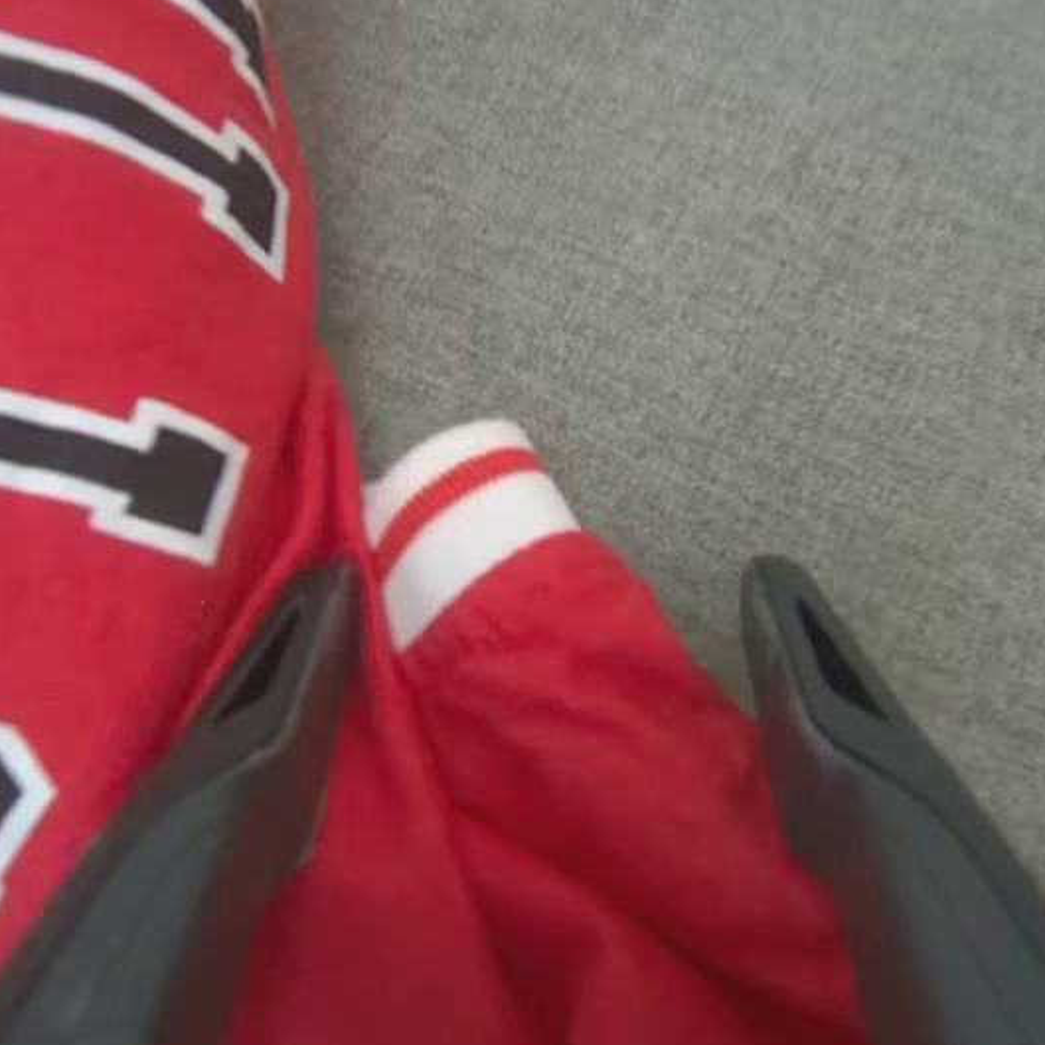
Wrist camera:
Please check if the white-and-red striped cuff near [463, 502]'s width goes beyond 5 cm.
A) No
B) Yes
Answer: A
